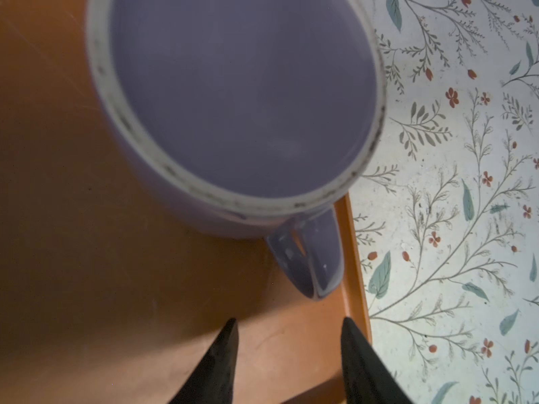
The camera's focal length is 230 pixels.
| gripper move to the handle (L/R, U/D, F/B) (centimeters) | right by 1, up by 3 and forward by 0 |
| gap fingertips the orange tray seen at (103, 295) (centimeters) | 9 |
